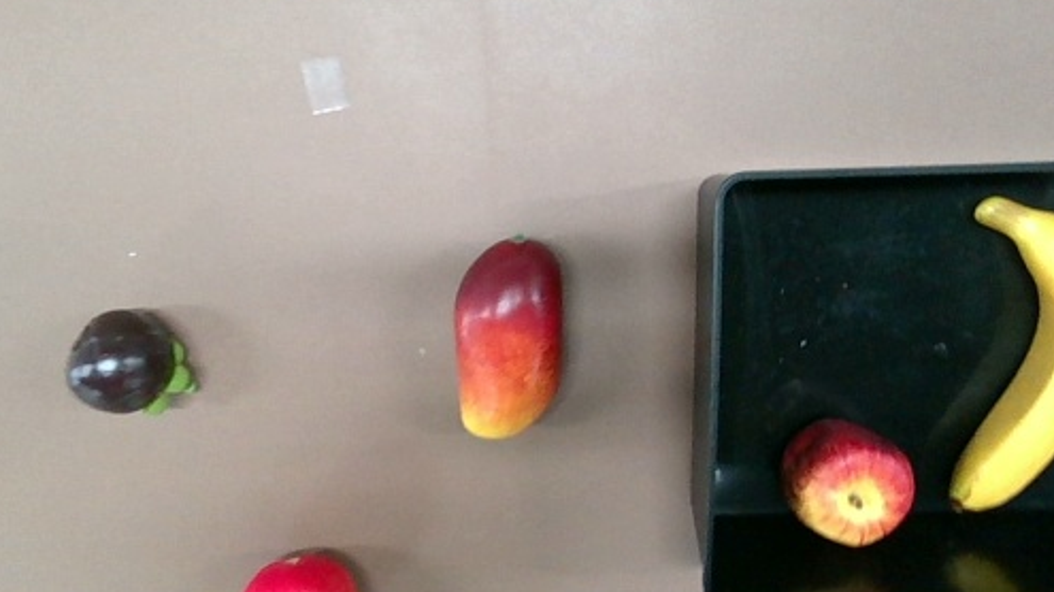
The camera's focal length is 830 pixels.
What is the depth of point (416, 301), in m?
0.511
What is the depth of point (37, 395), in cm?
54.0
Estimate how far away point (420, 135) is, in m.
0.483
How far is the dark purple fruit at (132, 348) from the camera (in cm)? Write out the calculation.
Physical span ~ 6.1 cm
Endpoints: (132, 309), (132, 412)
Span in the image = 412 - 309 = 103 px
Depth = focal length * physical span / span in the image = 830 * 6.1 / 103 = 49.2 cm
